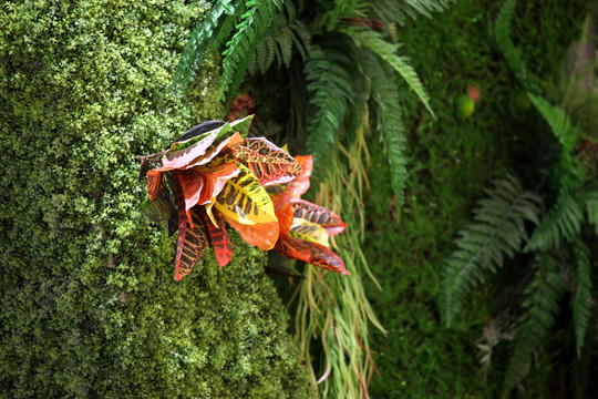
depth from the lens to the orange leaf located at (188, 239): 147.1 centimetres
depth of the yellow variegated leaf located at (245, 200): 145.6 centimetres
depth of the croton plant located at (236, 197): 146.2 centimetres
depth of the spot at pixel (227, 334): 161.6 centimetres
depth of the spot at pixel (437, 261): 216.9 centimetres
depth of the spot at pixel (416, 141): 216.2 centimetres
